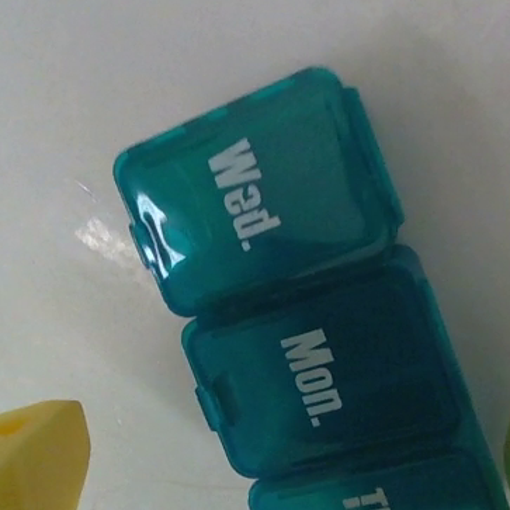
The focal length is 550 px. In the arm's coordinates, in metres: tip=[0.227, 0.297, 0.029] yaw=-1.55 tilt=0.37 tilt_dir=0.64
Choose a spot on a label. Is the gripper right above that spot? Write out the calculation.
Label: at (233, 167)
Spot straight below the gripper: (297, 429)
Offset right in the picture ≈ -0.008 m
Offset up in the picture ≈ 0.044 m
Picture right, in the arm's axes = (cos(yaw), sin(yaw)) = (cos(-1.55), sin(-1.55)) = (0.021, -1.000)
Picture up, in the arm's axes = (-sin(yaw), cos(yaw)) = (1.000, 0.021)
Move = offset right × picture right + offset up × picture up = -0.008 × (0.021, -1.000) + 0.044 × (1.000, 0.021) = (0.044, 0.009) m
Goal = tip + move = (0.227, 0.297) + (0.044, 0.009) = (0.271, 0.306) m
Length of the move = √(0.044² + 0.009²) = 0.045 m
Lined up (within 0.02 m)? 0.045 ≥ 0.02, so no
